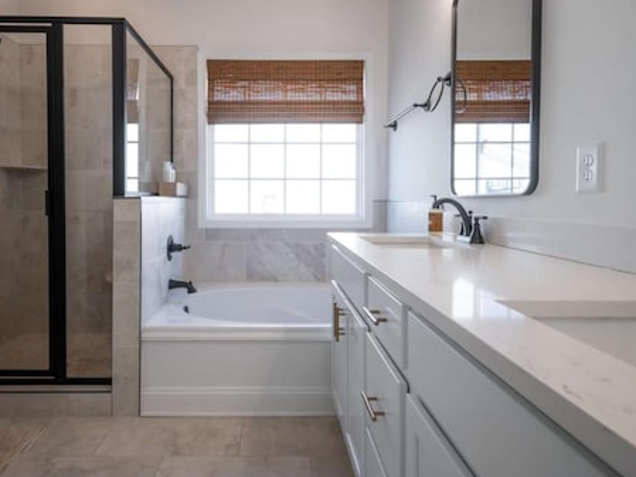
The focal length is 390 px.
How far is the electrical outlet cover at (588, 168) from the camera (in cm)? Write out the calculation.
Opposite edges: (589, 145), (588, 192)
Real size ≈ 12.4 cm
Size in pixels = √((589 - 588)² + (192 - 145)²) = 47 px
Distance = focal length · real size / size in pixels = 390 · 12.4 / 47 = 102.9 cm
